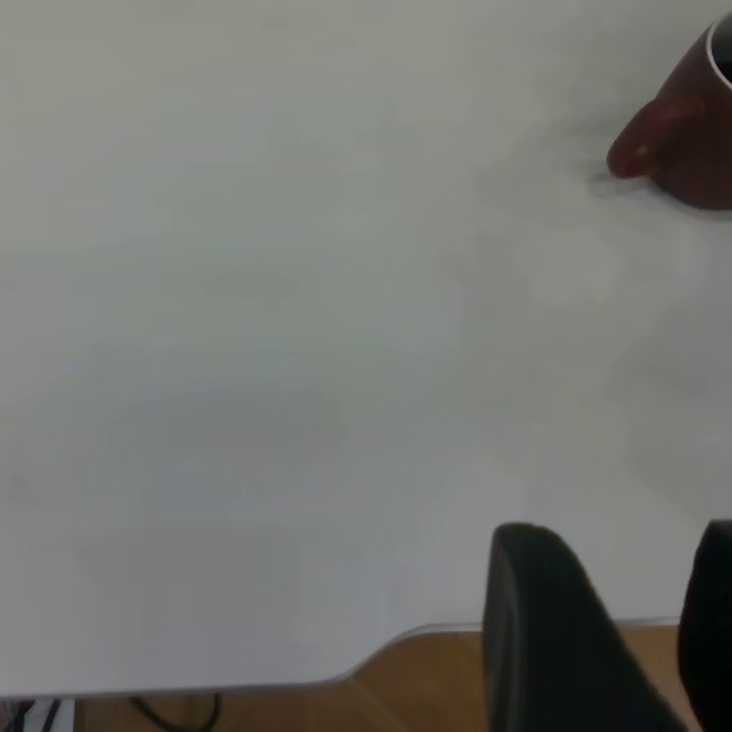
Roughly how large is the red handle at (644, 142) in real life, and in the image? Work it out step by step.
Actual size ≈ 5.7 cm
Endpoints: (617, 175), (683, 98)
Size in the image = √((683 - 617)² + (175 - 98)²) = 101 px
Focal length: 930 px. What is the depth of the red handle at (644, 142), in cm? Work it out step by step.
Depth = focal length · actual size / size in the image = 930 · 5.7 / 101 = 52.5 cm
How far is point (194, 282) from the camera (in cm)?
55.2
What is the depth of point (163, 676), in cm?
45.7
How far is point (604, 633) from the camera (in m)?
0.10
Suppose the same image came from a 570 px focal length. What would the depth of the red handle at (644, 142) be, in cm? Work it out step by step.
Depth = focal length · actual size / size in the image = 570 · 5.7 / 101 = 32.2 cm
